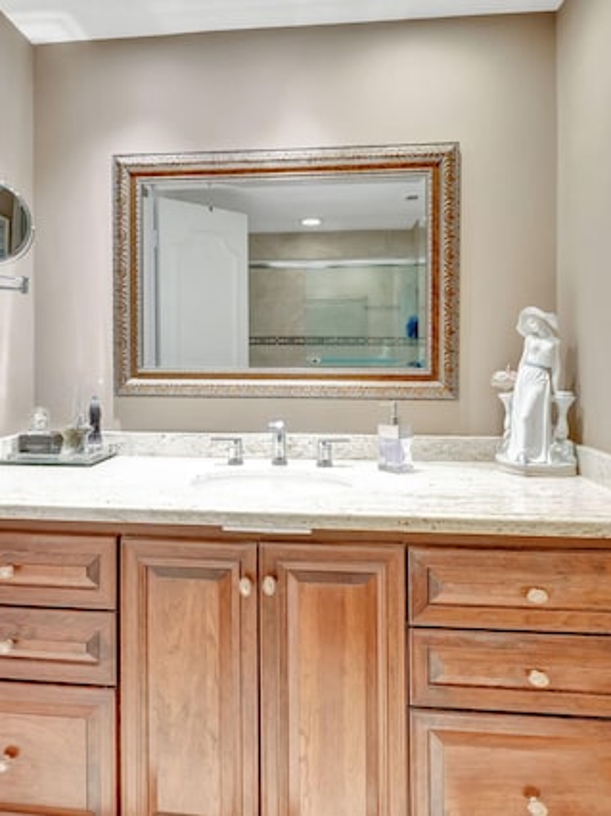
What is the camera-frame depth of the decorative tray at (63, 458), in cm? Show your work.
Edges: (0, 463), (116, 454)
True span across the line of sight ≈ 36.2 cm
Span in pixels = √((116 − 0)² + (463 − 454)²) = 116 px
Focal length ≈ 620 px
Depth = focal length × true span / span in pixels = 620 × 36.2 / 116 = 193.5 cm
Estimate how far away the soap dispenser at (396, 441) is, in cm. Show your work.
Edges: (393, 401), (394, 472)
True span across the line of sight ≈ 22.0 cm
Span in pixels = √((394 − 393)² + (472 − 401)²) = 71 px
Depth = focal length × true span / span in pixels = 620 × 22.0 / 71 = 192.1 cm
